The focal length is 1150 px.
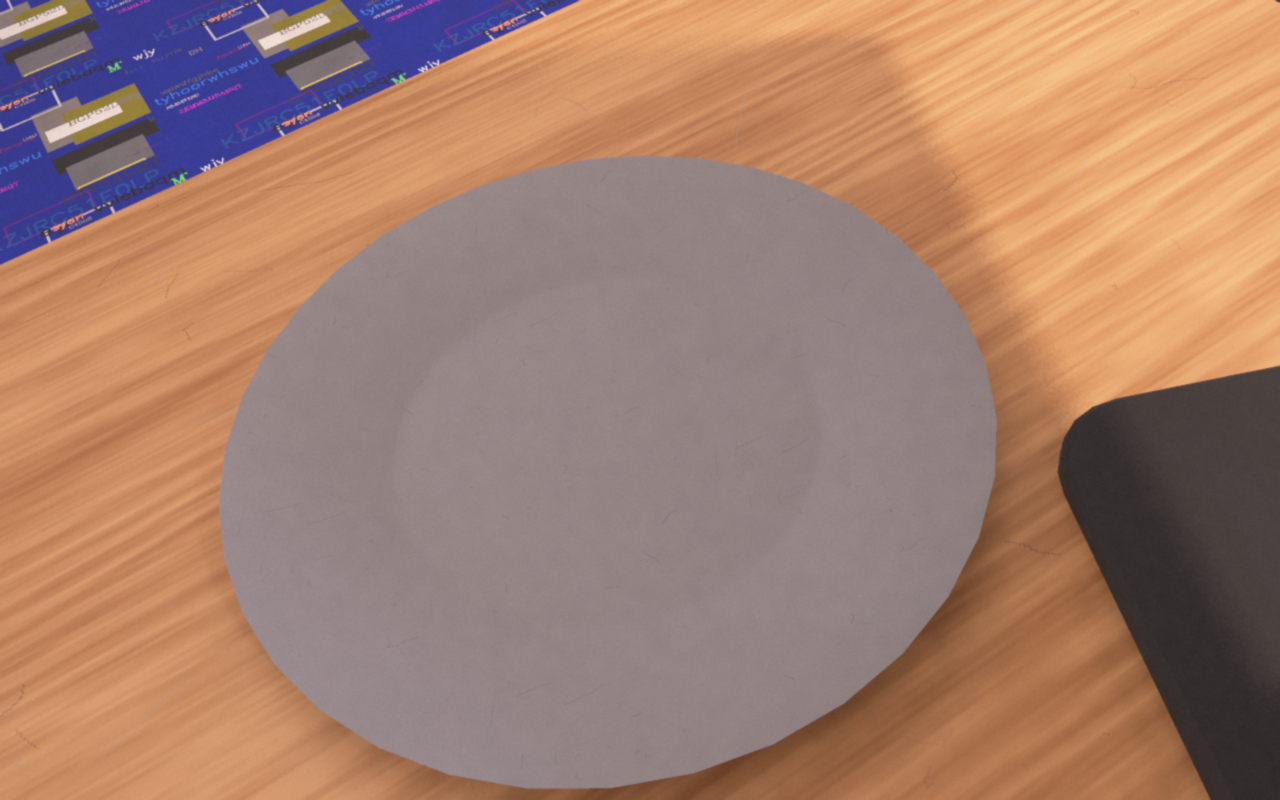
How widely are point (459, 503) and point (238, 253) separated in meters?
0.16

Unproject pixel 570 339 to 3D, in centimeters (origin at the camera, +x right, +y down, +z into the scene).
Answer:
(-2.4, -2.1, 39.6)

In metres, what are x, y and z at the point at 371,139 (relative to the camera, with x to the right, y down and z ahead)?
(-0.113, -0.110, 0.485)

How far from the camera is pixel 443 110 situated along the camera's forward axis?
492 mm

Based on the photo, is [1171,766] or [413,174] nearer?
[1171,766]

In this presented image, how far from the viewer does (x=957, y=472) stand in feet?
1.08

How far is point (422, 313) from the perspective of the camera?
405 millimetres

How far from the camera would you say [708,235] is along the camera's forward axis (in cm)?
41.1

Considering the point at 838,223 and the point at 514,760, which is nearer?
the point at 514,760

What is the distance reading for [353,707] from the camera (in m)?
0.31

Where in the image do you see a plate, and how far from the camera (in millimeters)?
[608,472], 359 millimeters

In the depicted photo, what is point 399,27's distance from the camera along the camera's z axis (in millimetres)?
1654

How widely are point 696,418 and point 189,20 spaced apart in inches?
64.42

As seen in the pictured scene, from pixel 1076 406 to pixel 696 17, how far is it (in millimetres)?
256

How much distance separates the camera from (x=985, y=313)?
1.269ft

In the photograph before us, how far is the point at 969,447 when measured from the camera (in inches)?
13.18

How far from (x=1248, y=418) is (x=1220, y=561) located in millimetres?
52
